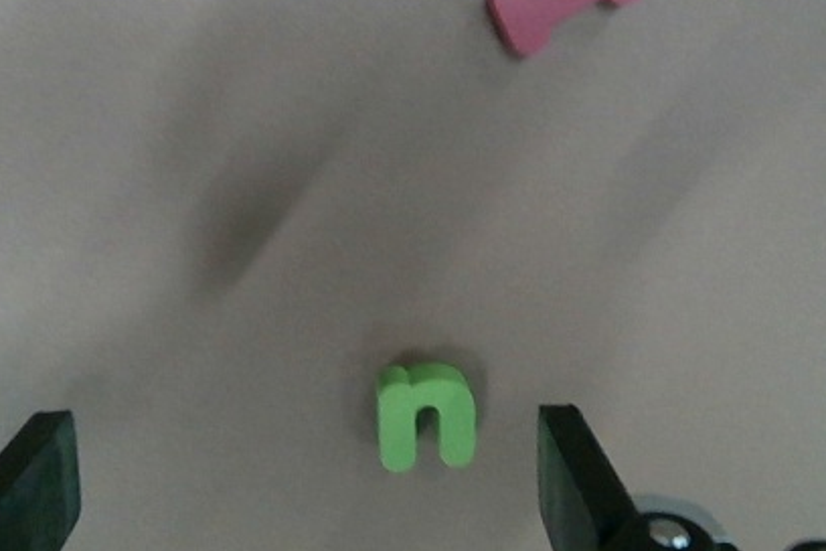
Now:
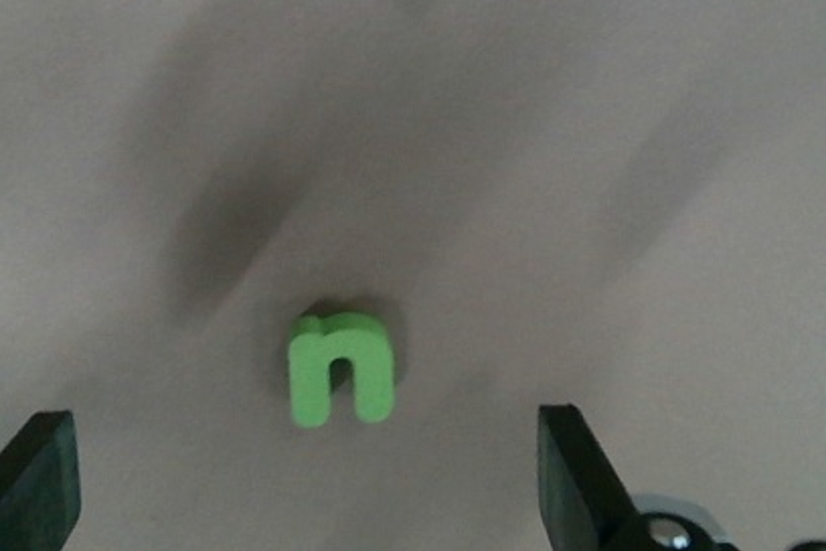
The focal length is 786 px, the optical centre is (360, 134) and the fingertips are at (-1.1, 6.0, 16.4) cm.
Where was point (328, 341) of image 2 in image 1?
[415, 391]
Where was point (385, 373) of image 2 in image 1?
[468, 422]
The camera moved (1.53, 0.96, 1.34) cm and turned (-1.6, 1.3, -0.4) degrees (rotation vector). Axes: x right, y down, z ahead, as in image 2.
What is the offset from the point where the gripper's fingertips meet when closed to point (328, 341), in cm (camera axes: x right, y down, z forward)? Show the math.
Same point in image 1: (415, 391)
Lens distortion: small
Without the rotation = (415, 391) rotated by (1.6, -1.3, 0.4) degrees = (395, 367)
Parallax in x = 395 - 328 = 67 px
Pixels from centre = 395 - 360 = 35 px
Depth = (focal length × move right - pixels from centre × move ahead) / parallax = (786 × 1.53 - 35 × 1.34) / 67 = (1202.58 - 46.9) / 67 = 1155.68 / 67 = 17.2 cm
Right of the camera = (x - centre x) × depth / focal length = (328 - 360) × 17.2 / 786 = -0.7 cm
Down from the camera = (y - centre y) × depth / focal length = (341 - 134) × 17.2 / 786 = 4.5 cm
Offset = (right, down, depth) - fingertips = (-0.7, 4.5, 17.2) - (-1.1, 6.0, 16.4) = (0.4, -1.5, 0.8) cm
Between the fingers? maybe
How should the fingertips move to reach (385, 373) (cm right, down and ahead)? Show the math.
Same point in image 1: (468, 422)
Lens distortion: small
Without the rotation = (468, 422) rotated by (1.6, -1.3, 0.4) degrees = (447, 397)
Parallax in x = 447 - 385 = 62 px
Pixels from centre = 447 - 360 = 87 px
Depth = (focal length × move right - pixels from centre × move ahead) / parallax = (786 × 1.53 - 87 × 1.34) / 62 = (1202.58 - 116.58) / 62 = 1086 / 62 = 17.5 cm
Right of the camera = (x - centre x) × depth / focal length = (385 - 360) × 17.5 / 786 = 0.6 cm
Down from the camera = (y - centre y) × depth / focal length = (373 - 134) × 17.5 / 786 = 5.3 cm
Offset = (right, down, depth) - fingertips = (0.6, 5.3, 17.5) - (-1.1, 6.0, 16.4) = (1.7, -0.7, 1.1) cm
Between the fingers? maybe
